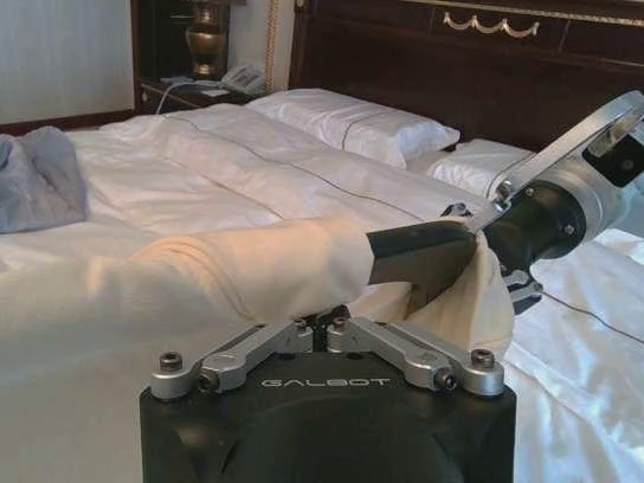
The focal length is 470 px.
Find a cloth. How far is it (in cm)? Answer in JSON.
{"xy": [21, 184], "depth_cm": 101.0}
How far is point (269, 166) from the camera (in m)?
1.280
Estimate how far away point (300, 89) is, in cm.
219.5
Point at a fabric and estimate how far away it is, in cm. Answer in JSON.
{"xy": [372, 130], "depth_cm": 170.9}
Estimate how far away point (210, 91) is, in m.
2.343
